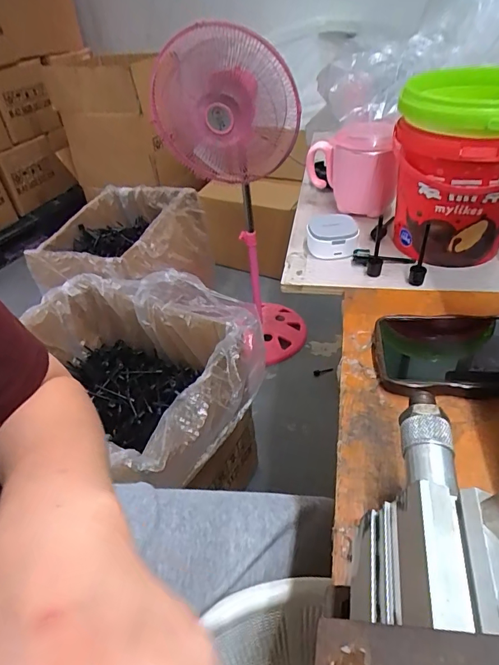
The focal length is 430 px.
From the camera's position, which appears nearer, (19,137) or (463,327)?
(463,327)

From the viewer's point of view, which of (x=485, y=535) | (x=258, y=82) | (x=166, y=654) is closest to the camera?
(x=166, y=654)

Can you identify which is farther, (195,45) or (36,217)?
(36,217)

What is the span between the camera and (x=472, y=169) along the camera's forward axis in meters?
0.37

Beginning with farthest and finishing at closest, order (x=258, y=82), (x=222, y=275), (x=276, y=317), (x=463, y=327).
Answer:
(x=222, y=275)
(x=276, y=317)
(x=258, y=82)
(x=463, y=327)

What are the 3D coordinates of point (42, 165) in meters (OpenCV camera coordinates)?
(-1.097, -0.889, 2.288)

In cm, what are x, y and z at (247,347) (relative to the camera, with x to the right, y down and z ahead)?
(-0.4, 2.8, 77.7)

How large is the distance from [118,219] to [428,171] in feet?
4.01

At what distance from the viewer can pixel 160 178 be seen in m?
1.66

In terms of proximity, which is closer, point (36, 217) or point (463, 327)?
point (463, 327)

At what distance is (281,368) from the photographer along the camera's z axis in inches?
53.01

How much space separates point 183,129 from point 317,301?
700 mm

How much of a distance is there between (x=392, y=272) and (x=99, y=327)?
761 mm

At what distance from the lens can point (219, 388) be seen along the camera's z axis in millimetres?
705

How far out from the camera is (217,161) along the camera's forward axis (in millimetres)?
1065

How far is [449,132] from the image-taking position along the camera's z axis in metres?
0.35

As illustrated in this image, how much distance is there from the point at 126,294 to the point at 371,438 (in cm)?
71.4

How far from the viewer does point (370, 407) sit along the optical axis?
31.0 centimetres

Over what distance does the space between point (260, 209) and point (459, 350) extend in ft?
4.02

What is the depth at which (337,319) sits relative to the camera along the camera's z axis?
146.3cm

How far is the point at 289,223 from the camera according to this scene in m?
1.54

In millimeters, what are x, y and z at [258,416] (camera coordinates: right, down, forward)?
(26, 231, 1187)

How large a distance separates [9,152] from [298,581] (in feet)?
7.50
